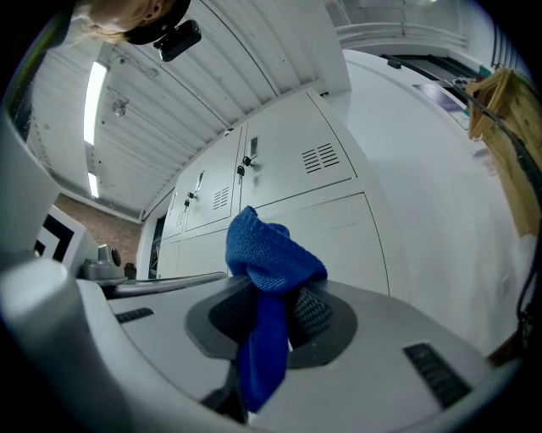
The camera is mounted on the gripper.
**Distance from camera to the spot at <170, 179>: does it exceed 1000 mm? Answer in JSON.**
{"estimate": true}

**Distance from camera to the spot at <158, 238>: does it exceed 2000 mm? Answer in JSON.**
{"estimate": true}

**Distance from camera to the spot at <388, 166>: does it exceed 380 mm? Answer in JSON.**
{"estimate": true}

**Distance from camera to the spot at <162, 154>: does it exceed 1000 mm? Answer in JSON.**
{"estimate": true}

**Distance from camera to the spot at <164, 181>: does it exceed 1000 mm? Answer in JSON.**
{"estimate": true}

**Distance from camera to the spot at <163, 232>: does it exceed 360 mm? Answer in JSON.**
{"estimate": true}

